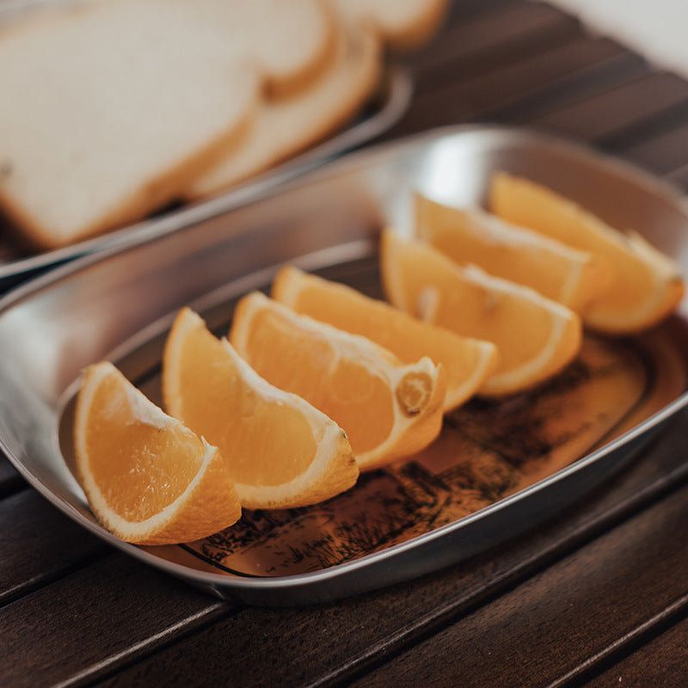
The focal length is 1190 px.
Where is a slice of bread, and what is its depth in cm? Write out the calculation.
Location: (301, 114)
Edges: (187, 199), (378, 51)
Apparent span = sqrt((378 - 187)**2 + (199 - 51)**2) = 242 px
Actual span ~ 9.1 cm
Depth = focal length * actual span / apparent span = 1190 * 9.1 / 242 = 44.7 cm
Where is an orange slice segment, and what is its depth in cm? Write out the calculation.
Location: (390, 329)
Edges: (275, 278), (488, 374)
Apparent span = sqrt((488 - 275)**2 + (374 - 278)**2) = 234 px
Actual span ~ 7.1 cm
Depth = focal length * actual span / apparent span = 1190 * 7.1 / 234 = 36.1 cm
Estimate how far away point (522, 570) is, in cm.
32.9
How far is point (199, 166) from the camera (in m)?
0.423
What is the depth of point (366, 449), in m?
0.330
